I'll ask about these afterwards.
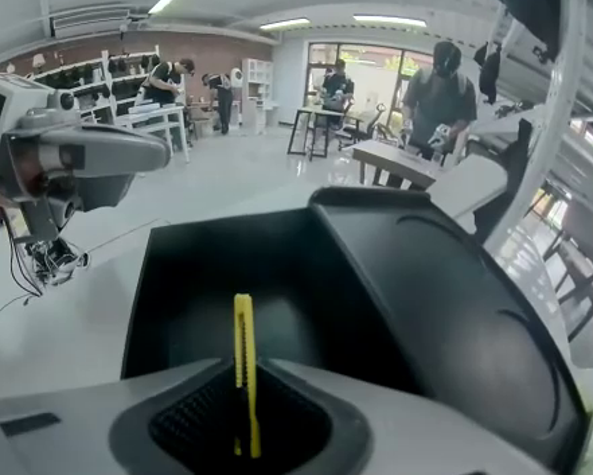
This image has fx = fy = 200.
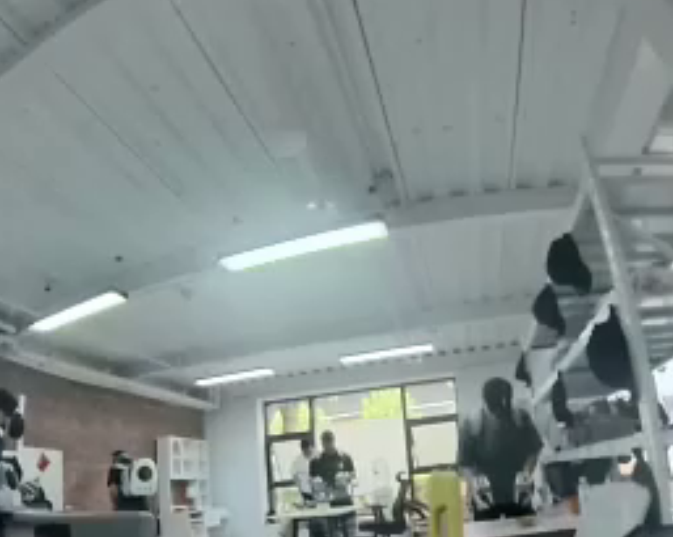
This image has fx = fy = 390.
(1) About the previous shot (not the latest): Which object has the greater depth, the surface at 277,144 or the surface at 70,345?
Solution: The surface at 277,144
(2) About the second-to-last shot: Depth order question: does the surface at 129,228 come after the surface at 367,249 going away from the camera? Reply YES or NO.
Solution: YES
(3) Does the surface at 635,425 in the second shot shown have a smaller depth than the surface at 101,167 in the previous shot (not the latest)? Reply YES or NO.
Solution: NO
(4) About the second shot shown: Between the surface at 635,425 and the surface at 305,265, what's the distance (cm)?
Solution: About 307.5 centimeters
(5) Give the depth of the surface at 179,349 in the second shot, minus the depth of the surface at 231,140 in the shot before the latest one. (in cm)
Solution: 135.3 centimeters
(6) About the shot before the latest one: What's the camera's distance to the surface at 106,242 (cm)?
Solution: About 119.5 centimeters
